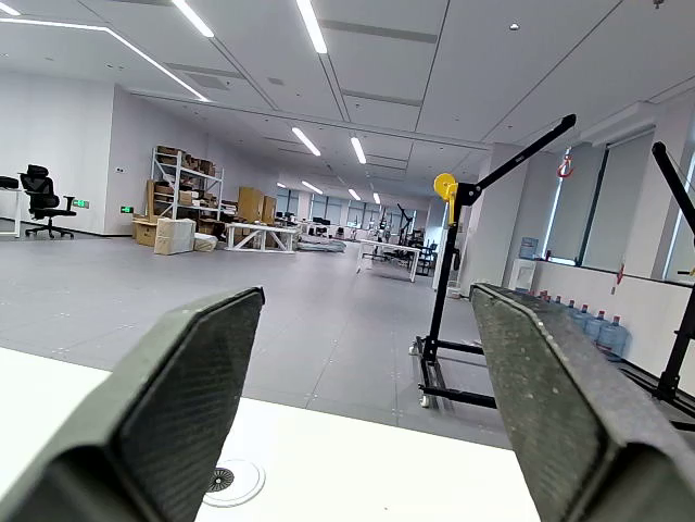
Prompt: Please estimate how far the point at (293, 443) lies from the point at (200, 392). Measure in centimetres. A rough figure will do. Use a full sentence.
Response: The distance separating the point at (293, 443) and the point at (200, 392) is roughly 34 cm.

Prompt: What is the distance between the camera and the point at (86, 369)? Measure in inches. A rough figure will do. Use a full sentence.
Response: The range from the camera to the point at (86, 369) is 17 in.

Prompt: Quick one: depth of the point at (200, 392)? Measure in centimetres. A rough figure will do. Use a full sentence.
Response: The z-distance from the camera to the point at (200, 392) is 7 cm.

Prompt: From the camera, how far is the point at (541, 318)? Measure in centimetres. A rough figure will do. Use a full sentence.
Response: From the lens, the point at (541, 318) is about 7 cm away.

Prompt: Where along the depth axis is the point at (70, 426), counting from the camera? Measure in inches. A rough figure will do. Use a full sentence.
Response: Looking through the camera, the point at (70, 426) is about 2 in away.

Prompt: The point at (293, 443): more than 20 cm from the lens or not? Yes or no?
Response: yes

